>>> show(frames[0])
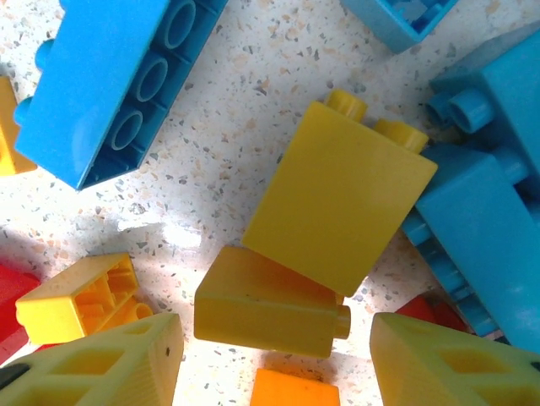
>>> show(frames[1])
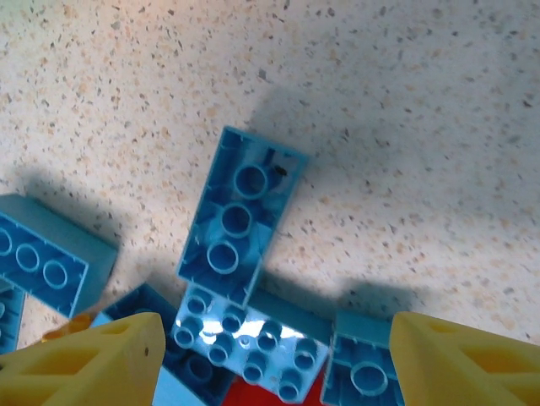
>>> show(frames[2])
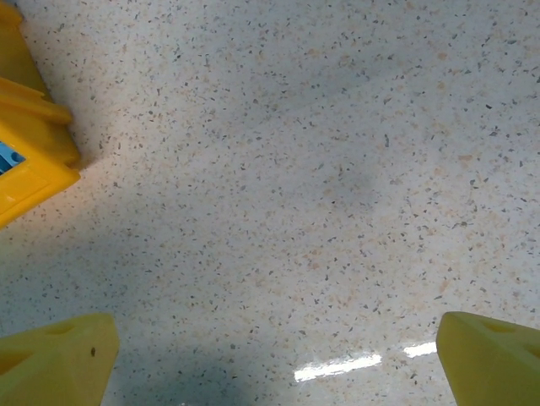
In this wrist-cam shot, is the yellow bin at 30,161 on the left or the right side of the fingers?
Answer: left
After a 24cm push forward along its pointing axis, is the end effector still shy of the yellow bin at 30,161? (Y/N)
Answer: N
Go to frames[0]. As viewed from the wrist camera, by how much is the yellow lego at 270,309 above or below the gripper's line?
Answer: up 1cm
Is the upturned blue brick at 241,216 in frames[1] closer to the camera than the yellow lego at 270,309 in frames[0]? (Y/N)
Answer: N
